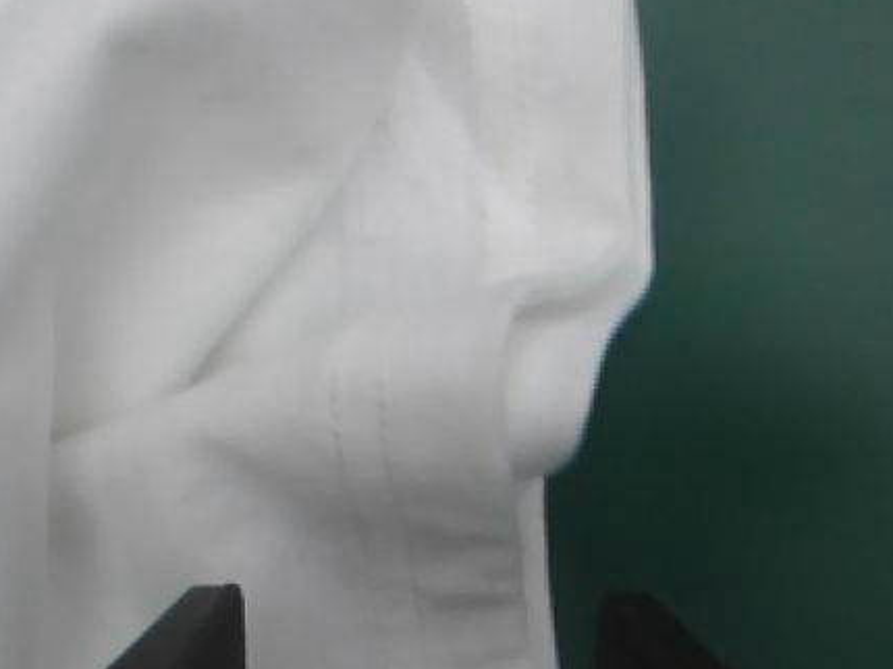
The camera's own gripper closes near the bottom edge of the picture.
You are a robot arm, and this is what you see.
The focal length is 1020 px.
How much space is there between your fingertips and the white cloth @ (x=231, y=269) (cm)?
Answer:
6.3
